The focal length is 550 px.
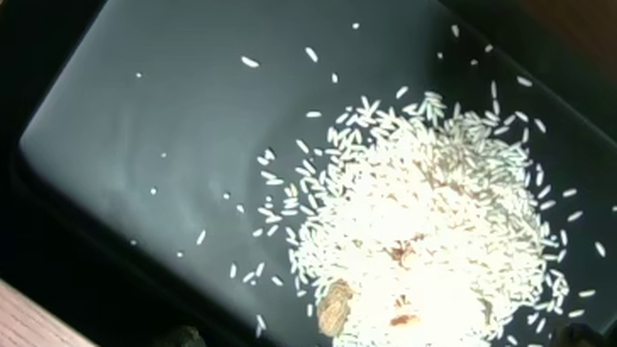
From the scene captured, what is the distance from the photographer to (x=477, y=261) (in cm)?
22.1

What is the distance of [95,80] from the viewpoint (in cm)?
23.3

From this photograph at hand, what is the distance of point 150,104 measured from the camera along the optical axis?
232mm

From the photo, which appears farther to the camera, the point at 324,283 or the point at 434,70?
the point at 324,283

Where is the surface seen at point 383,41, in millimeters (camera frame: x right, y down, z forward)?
(30, -52, 212)

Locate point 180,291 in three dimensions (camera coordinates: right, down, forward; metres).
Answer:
(-0.054, 0.051, 0.247)

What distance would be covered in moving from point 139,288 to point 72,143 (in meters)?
0.07

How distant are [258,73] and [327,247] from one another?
0.08 m

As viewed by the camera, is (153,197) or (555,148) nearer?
(555,148)

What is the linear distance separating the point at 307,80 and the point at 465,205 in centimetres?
8.1

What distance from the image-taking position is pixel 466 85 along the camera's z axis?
0.21 m

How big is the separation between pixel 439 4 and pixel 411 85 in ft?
0.11

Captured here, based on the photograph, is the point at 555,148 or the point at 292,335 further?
the point at 292,335

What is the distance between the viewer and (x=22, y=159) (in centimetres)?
24.6

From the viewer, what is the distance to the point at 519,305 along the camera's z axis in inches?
8.83

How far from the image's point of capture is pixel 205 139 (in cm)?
23.1

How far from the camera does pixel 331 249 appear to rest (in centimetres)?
23.1

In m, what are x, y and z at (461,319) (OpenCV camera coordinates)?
(0.065, 0.062, 0.228)

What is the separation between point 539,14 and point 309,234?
128mm

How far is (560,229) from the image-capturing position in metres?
0.22

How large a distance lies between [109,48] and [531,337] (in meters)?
0.21
